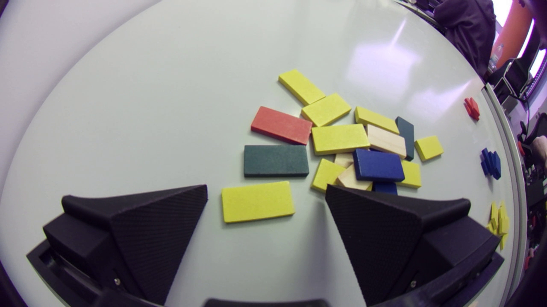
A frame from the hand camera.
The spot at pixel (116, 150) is 0 mm above the table.
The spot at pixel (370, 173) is 15 mm above the table.
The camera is 118 mm above the table.
